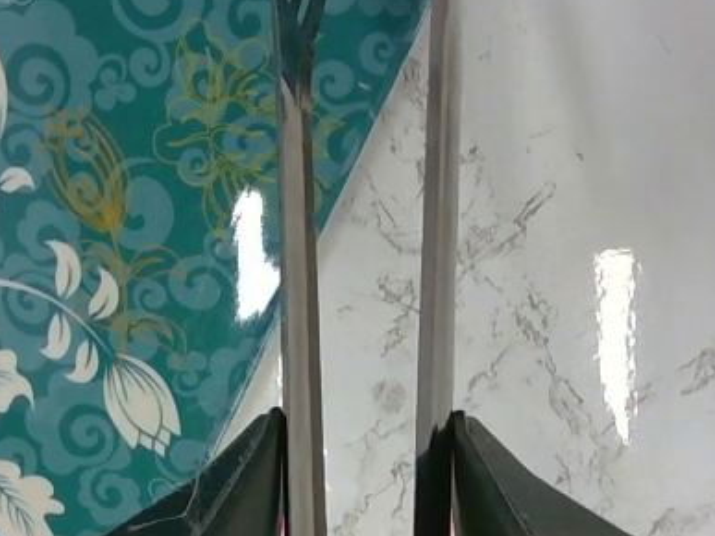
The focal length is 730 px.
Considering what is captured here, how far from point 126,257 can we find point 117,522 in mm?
116

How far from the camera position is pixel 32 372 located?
0.30 m

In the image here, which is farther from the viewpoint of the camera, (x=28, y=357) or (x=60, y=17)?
(x=28, y=357)

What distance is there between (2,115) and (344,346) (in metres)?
0.16

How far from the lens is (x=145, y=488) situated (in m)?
0.30

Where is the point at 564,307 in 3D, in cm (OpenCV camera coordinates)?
(7.4, 1.4, 25.6)

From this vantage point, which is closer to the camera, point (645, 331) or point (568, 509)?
point (568, 509)

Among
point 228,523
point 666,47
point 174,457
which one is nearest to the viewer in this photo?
point 228,523

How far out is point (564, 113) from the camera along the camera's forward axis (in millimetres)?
247

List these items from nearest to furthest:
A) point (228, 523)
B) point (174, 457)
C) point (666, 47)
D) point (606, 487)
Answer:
point (228, 523)
point (666, 47)
point (606, 487)
point (174, 457)

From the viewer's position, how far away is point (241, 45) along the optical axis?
26.2 cm

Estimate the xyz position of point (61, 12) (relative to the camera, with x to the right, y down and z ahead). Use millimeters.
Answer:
(-108, -93, 274)

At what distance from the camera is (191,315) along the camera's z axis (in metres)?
0.28

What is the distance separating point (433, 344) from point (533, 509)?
176mm

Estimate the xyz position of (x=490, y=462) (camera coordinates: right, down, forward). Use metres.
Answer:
(0.021, 0.031, 0.111)

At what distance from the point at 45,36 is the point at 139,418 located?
0.15 metres

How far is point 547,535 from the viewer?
0.271 ft

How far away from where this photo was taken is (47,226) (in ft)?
0.95

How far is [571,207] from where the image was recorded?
0.25 meters

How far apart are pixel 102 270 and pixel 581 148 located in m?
0.18

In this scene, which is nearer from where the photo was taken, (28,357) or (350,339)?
(350,339)

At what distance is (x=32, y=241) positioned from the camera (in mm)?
292

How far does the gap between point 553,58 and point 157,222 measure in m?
0.15
